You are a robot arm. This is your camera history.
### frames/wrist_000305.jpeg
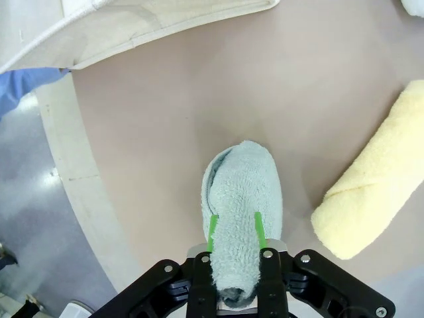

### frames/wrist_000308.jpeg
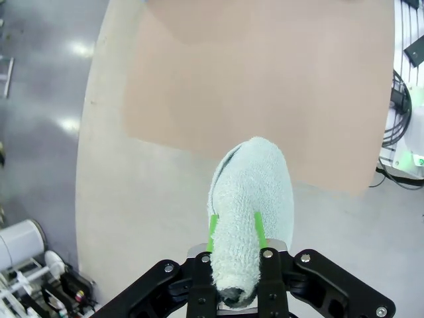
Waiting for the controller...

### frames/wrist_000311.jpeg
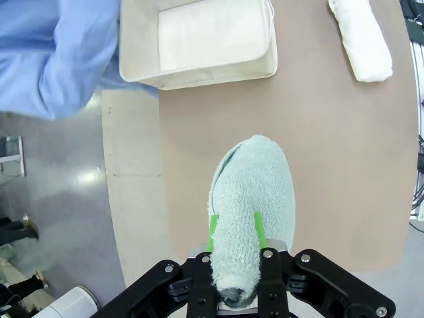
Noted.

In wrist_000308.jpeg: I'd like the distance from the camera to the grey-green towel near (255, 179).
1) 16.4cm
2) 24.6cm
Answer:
1
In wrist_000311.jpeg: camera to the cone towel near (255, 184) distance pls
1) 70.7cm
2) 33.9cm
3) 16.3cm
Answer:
3
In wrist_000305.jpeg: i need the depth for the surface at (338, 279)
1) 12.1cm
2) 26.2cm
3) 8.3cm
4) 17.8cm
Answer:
3
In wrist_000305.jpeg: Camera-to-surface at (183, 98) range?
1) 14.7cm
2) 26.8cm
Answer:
2
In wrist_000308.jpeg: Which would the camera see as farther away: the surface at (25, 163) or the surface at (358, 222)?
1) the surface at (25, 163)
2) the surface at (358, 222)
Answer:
1
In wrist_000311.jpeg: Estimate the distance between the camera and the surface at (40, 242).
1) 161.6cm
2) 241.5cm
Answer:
2
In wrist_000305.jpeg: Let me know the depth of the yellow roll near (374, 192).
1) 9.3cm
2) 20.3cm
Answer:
2
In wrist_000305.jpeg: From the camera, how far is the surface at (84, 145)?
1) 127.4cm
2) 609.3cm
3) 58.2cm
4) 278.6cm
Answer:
1
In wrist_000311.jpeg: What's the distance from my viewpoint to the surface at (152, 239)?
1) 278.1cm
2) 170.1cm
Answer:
2
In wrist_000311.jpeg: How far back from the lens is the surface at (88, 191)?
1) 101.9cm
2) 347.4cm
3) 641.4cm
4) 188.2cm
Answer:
4
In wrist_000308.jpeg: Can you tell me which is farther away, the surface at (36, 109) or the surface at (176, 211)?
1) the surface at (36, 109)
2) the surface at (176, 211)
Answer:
1
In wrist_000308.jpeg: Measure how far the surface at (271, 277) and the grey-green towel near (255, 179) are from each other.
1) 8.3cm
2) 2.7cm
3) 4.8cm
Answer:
1
